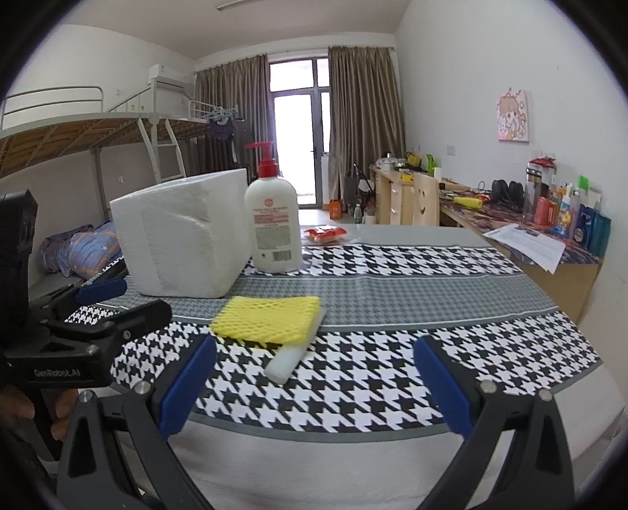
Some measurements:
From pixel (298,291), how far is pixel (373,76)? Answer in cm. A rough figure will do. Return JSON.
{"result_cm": 391}
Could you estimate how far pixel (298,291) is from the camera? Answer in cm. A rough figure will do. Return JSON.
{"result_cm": 33}
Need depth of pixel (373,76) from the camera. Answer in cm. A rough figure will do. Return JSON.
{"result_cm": 274}
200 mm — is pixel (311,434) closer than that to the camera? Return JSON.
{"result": true}
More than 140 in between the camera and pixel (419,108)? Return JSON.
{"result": false}
